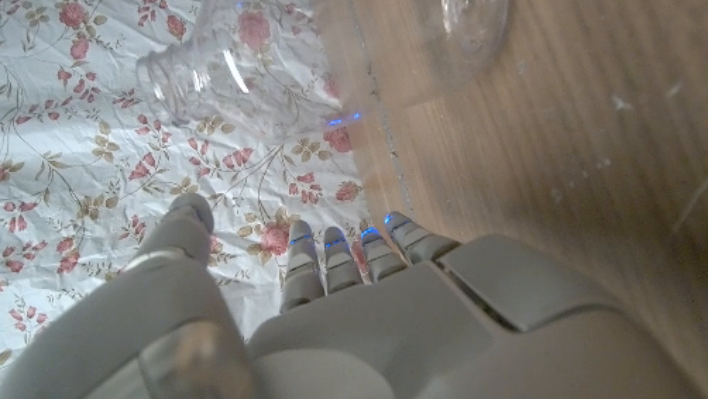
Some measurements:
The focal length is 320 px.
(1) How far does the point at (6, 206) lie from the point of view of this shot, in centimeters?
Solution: It's 51.2 cm away.
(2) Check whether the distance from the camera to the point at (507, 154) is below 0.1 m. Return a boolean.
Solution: False
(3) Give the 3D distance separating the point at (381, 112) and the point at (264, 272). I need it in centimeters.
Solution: roughly 32.6 cm
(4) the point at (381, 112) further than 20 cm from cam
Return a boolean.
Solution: True
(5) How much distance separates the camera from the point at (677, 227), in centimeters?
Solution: Its depth is about 8.5 cm.
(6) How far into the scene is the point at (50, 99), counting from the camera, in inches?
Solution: Its depth is about 22.2 in.
